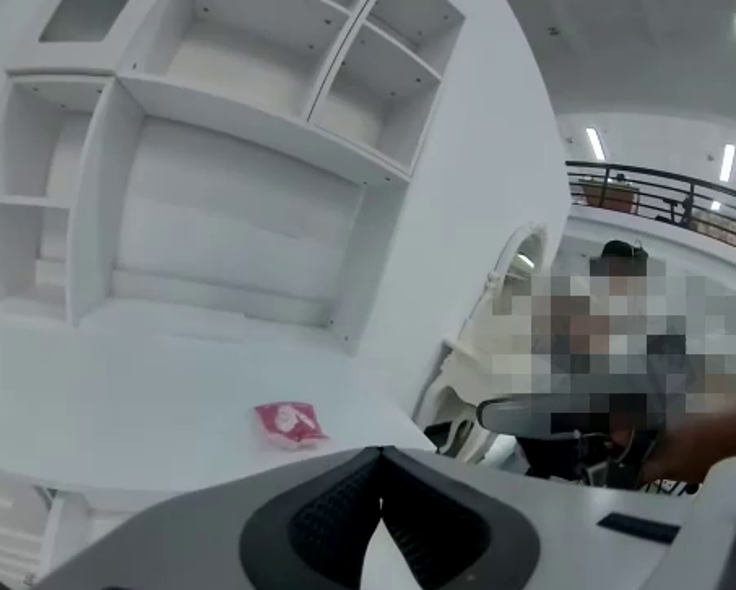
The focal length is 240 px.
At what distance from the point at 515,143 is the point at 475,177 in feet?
1.362

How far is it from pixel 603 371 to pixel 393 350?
0.971 meters

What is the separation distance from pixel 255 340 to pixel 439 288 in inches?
33.13

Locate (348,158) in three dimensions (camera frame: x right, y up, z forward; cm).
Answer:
(-5.0, 34.5, 58.9)

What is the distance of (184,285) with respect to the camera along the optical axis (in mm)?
628

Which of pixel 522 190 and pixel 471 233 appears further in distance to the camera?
pixel 522 190

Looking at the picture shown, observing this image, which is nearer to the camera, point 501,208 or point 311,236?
point 311,236

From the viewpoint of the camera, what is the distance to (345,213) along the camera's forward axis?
2.666 ft

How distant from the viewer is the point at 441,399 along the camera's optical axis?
134.0 centimetres

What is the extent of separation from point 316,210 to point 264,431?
0.649 m

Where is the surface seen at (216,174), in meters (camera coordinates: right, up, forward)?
(-0.417, 0.344, 0.605)

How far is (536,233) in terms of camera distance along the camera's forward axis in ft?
4.481

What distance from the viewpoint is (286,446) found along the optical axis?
0.984ft

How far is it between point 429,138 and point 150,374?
0.820m

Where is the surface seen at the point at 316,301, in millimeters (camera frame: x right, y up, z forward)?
(-181, -21, 849)

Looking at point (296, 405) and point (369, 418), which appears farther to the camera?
point (369, 418)

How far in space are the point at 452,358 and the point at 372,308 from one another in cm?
77.7

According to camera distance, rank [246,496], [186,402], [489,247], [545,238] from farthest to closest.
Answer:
1. [545,238]
2. [489,247]
3. [186,402]
4. [246,496]

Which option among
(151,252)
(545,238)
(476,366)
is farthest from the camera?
(545,238)

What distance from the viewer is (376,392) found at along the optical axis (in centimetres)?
54.2

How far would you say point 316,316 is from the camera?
2.828 ft

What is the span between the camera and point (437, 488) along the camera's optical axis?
58 millimetres

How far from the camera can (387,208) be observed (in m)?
0.685
